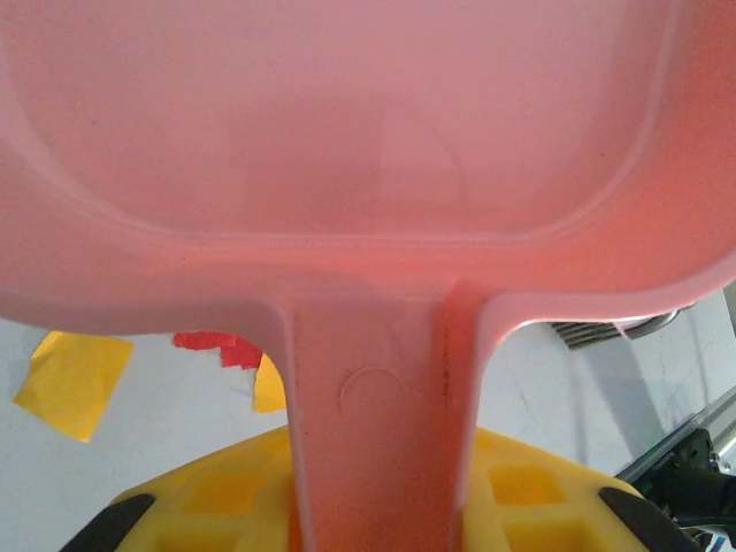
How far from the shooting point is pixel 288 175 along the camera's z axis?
0.274 ft

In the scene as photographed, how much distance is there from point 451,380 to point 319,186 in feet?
0.14

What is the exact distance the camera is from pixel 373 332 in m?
0.06

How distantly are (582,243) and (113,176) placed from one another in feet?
0.28

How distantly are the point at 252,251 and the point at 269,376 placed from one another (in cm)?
25.1

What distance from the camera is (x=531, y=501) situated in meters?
0.07

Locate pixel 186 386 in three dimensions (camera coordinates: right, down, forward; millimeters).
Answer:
(-116, 72, 289)

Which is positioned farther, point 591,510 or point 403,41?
point 403,41

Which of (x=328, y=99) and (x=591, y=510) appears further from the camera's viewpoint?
(x=328, y=99)

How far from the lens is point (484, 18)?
0.08 metres

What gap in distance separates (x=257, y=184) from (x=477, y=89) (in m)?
0.04

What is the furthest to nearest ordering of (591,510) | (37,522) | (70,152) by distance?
(37,522), (70,152), (591,510)

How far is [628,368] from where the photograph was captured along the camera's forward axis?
20.15 inches

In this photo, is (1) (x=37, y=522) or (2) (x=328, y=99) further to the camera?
(1) (x=37, y=522)

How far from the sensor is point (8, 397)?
0.24 meters

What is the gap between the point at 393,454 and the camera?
0.06m

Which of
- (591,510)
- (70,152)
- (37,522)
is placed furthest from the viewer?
(37,522)

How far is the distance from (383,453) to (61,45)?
8.5 centimetres

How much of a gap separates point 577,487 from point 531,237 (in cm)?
4.5

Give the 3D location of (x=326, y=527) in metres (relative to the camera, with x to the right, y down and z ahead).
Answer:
(-0.006, 0.037, 0.065)

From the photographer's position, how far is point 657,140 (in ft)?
0.28

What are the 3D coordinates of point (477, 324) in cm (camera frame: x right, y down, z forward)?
(1.4, 0.6, 5.9)

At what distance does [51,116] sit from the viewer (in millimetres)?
78
